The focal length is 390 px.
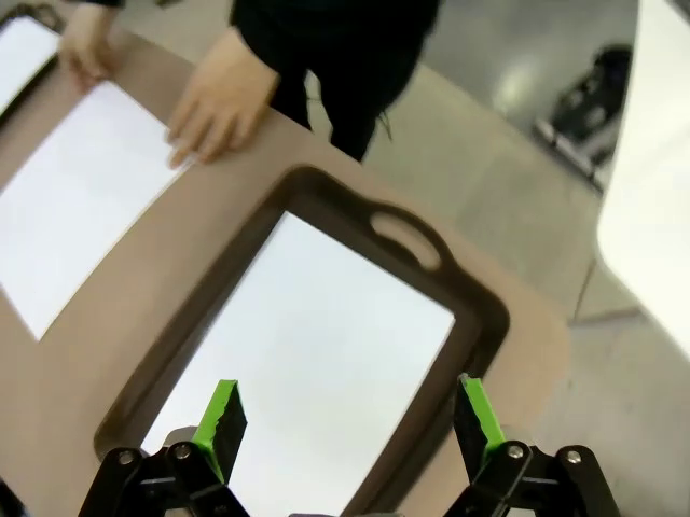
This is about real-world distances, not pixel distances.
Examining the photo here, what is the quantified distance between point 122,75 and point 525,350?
642mm

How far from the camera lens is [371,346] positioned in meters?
0.375

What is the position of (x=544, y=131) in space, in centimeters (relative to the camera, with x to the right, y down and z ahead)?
(82.0, -55.1, 133.8)

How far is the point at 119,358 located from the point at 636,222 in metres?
0.701

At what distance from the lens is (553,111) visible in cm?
135.9

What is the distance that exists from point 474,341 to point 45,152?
626 millimetres

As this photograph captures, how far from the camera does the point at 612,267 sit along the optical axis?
0.435m

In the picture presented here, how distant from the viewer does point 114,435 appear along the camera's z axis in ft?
1.196

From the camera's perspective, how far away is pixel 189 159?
431 mm

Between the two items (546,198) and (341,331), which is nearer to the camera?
(341,331)

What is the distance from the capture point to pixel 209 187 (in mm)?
423

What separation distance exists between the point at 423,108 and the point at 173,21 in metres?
1.113

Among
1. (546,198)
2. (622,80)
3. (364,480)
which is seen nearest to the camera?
(364,480)

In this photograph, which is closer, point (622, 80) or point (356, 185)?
point (356, 185)

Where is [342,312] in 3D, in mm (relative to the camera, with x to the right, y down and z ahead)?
(5, 41, 384)

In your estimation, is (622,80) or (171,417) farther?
(622,80)

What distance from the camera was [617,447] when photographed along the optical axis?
1.081 m

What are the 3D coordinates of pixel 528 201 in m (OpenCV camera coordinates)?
(0.688, -0.250, 1.287)

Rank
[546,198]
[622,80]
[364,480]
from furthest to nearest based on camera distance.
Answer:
[546,198] > [622,80] > [364,480]

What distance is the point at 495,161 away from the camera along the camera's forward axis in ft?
4.329

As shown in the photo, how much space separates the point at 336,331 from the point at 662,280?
47.8 centimetres

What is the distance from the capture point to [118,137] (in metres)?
0.445

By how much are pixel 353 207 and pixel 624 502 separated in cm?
159.4
